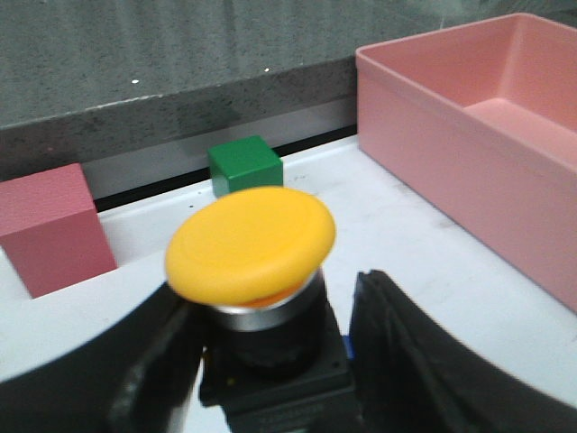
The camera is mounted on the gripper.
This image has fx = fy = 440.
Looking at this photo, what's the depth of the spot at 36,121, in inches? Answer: Looks like 12.5in.
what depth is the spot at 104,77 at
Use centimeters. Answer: I'd say 37.4cm.
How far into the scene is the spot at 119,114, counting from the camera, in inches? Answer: Its depth is about 13.5in.
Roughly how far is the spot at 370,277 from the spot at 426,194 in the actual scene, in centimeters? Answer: 29.2cm or so.
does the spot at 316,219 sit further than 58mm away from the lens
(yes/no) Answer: yes
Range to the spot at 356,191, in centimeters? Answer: Roughly 40.2cm.
